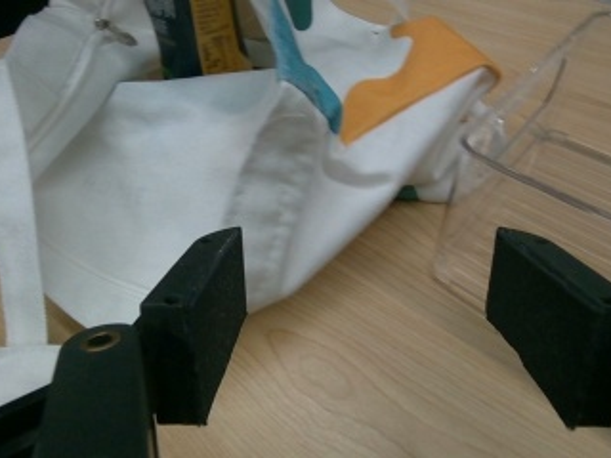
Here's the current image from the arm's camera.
Question: From the camera's point of view, which is nearer: the spot at x=350, y=418 or the spot at x=207, y=90?
Answer: spot at x=350, y=418

Question: What depth would a depth sensor at the camera report for the spot at x=321, y=415? Measure in m. Number only.
Answer: 0.161

Question: Give me the depth of the spot at x=518, y=168. Measure in m. Number only.
Answer: 0.246

Question: I wonder if the spot at x=384, y=220 is further away from the camera than the spot at x=539, y=254.
Answer: yes

Question: Give me the depth of the spot at x=157, y=361. Measure in m. Number only.
Answer: 0.071

Question: Estimate the distance that separates the spot at x=350, y=418 and the spot at x=207, y=90. Measure in m. Number only.
Answer: 0.179

